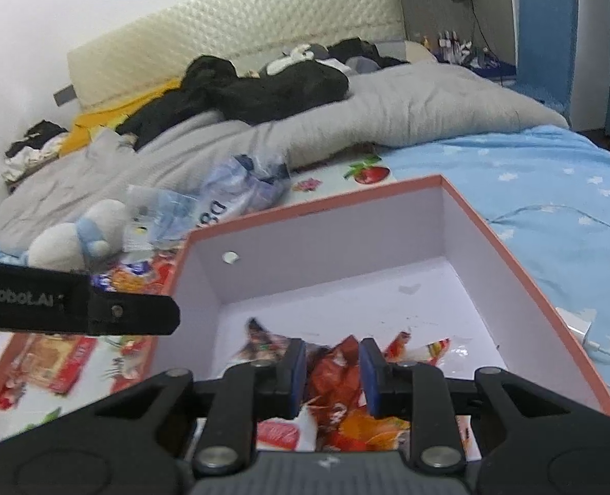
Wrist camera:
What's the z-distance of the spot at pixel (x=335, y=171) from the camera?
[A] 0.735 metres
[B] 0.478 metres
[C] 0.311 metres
[A] 0.735 metres
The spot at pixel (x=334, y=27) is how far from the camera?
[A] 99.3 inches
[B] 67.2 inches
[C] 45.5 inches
[B] 67.2 inches
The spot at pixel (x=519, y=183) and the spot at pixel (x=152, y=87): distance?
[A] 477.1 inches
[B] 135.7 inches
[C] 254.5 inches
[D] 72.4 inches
[D] 72.4 inches
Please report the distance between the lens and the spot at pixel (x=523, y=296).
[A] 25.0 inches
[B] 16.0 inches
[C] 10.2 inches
[C] 10.2 inches
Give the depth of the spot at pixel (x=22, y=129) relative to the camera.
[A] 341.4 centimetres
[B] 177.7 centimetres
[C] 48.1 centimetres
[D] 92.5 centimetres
[B] 177.7 centimetres
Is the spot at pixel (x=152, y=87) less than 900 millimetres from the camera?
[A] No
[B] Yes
[A] No
